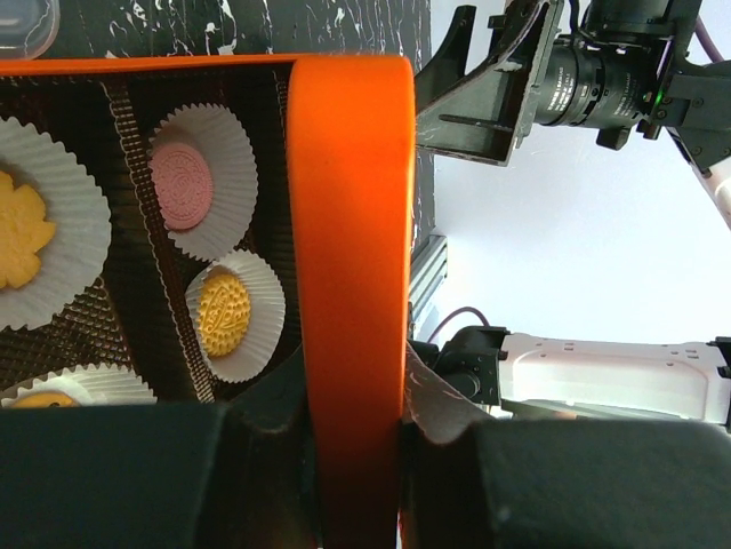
<question>From the camera's point of view, is the point at x=168, y=191 or the yellow-orange cookie at x=224, y=317 farther away? Reply in plain English.</question>
<answer>Probably the yellow-orange cookie at x=224, y=317.</answer>
<question>What's the as-the-crow-flies distance from the white paper liner at x=234, y=137 to the pink cookie at x=183, y=183? Reply in plain English.</question>
<answer>Straight line: 3.7 centimetres.</answer>
<question>how far away is the point at x=626, y=189 from the camera in this shot
Reply in plain English.</question>
<answer>Looks like 63.5 centimetres.</answer>
